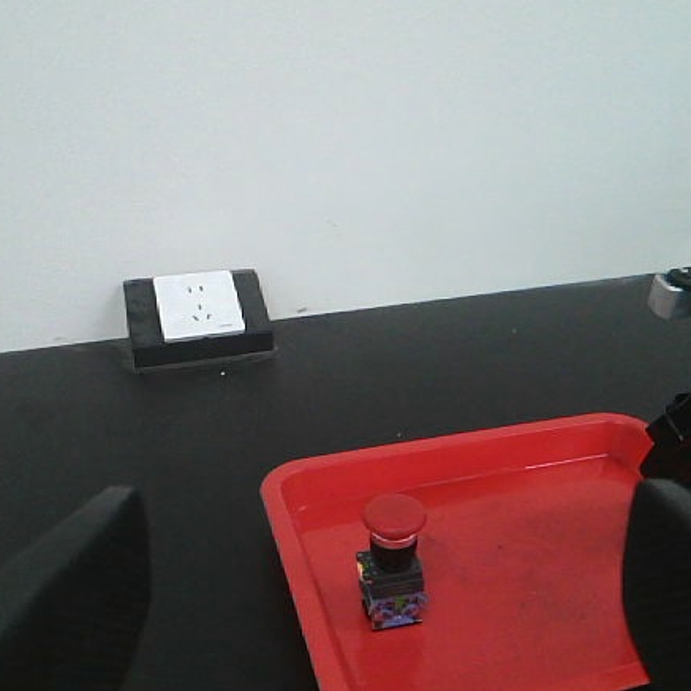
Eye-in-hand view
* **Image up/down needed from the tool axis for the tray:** down
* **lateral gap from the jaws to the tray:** 3.2 inches to the right
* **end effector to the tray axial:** 10.9 inches
